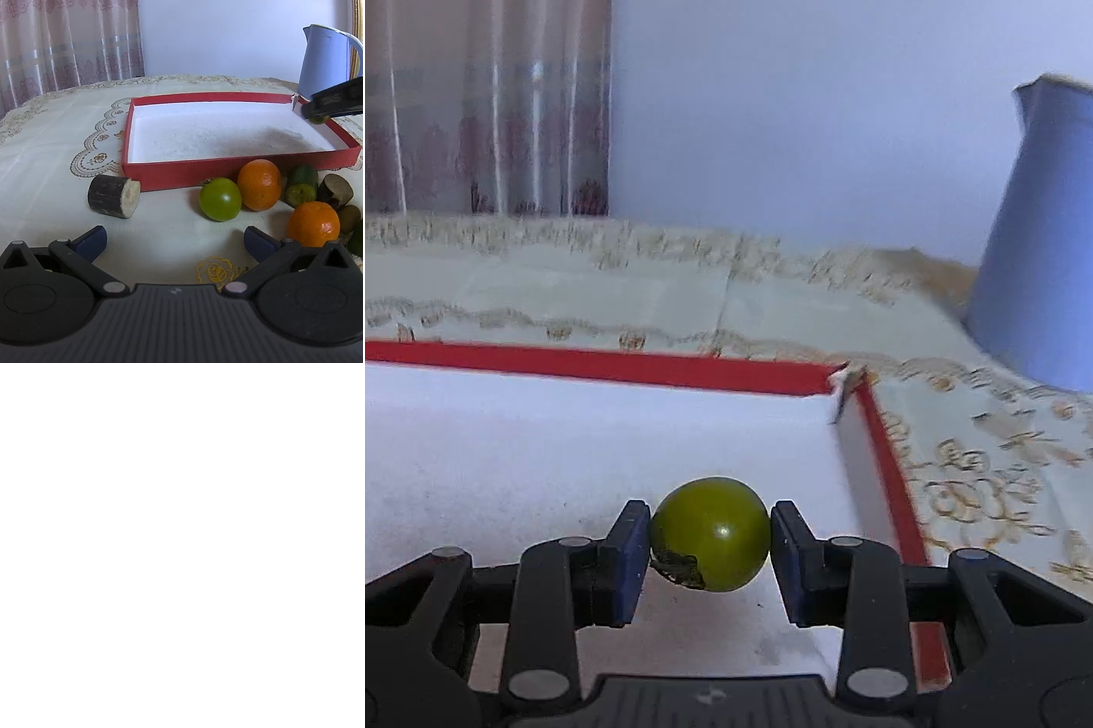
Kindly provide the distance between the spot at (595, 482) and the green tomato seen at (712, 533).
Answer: 14.4 cm
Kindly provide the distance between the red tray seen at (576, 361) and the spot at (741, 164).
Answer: 92.2 cm
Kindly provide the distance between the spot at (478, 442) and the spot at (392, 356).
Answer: 8.0 cm
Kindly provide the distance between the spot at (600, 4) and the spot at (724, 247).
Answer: 89.9 cm
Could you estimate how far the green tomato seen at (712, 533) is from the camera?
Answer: 12.6 cm
